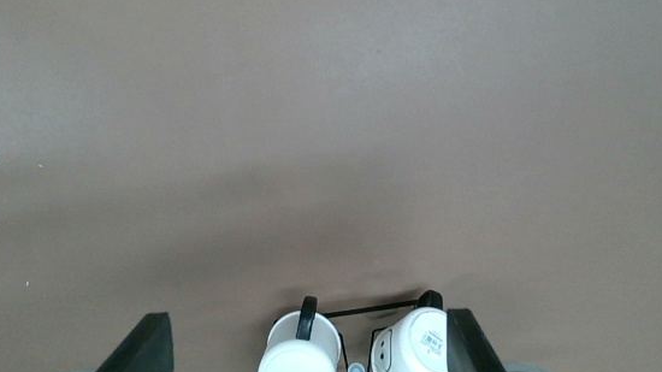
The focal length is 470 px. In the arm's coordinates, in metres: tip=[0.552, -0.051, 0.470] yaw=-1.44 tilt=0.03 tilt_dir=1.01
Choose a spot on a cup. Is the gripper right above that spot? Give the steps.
Cup: pixel (296, 370)
Where the gripper would land: (338, 159)
Offset right in the image ≈ -0.046 m
Offset up in the image ≈ -0.218 m
Image right, in the arm's axes = (cos(yaw), sin(yaw)) = (cos(-1.44), sin(-1.44)) = (0.130, -0.991)
Image up, in the arm's axes = (-sin(yaw), cos(yaw)) = (0.991, 0.130)
Move = offset right · image right + offset up · image up = -0.046 · (0.130, -0.991) + (-0.218) · (0.991, 0.130) = (-0.222, 0.017) m
New position = tip + move = (0.552, -0.051) + (-0.222, 0.017) = (0.330, -0.034) m
Length of the move = √((-0.222)² + 0.017²) = 0.223 m
Lined up (within 0.02 m)? 0.223 ≥ 0.02, so no
